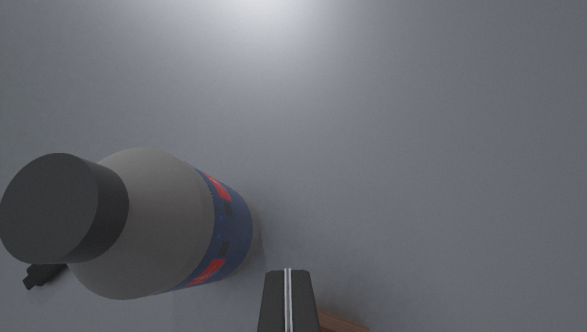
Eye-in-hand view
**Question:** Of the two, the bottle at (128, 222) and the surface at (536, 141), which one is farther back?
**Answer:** surface at (536, 141)

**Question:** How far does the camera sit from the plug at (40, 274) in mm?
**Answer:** 206

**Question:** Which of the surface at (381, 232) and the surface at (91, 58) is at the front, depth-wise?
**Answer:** surface at (381, 232)

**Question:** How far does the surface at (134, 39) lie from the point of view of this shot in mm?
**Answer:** 249

